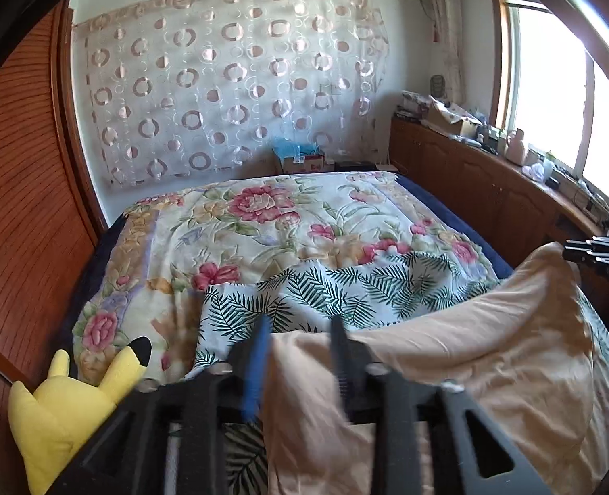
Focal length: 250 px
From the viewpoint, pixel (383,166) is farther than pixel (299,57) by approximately 62 centimetres.
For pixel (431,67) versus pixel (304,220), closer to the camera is pixel (304,220).
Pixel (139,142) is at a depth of 135 centimetres.
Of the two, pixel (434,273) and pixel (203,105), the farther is pixel (203,105).
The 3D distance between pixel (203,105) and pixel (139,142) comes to 51 centimetres.
